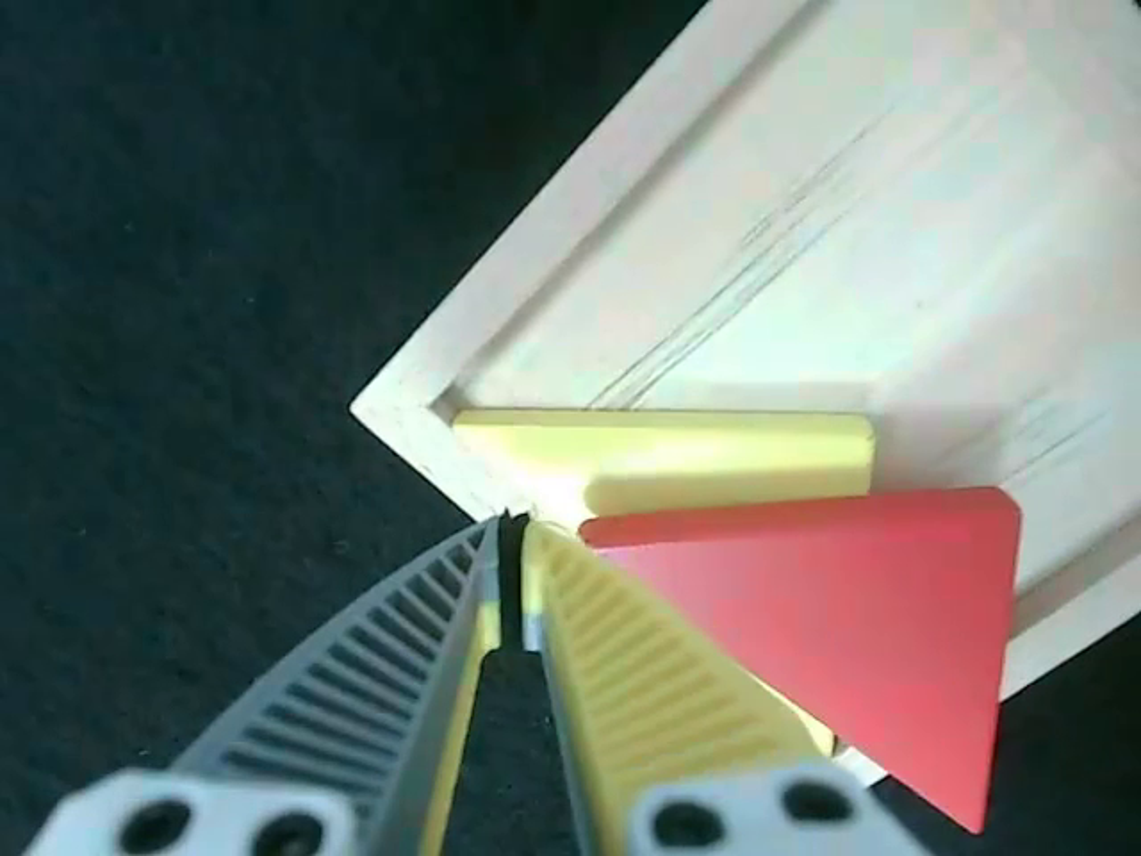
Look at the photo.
Prompt: If the photo were flipped upside down, which of the yellow triangle at (583, 464) or the red triangle at (865, 605) would end up nearer the top edge?
Response: the red triangle

Prompt: A crop window is centered on the red triangle at (865, 605). To re-center it on the yellow triangle at (583, 464), which way should it slide, left or right?
Response: left

Prompt: Which side edge of the image is the yellow triangle at (583, 464) not nearer to than the red triangle at (865, 605), right or left?
Response: right

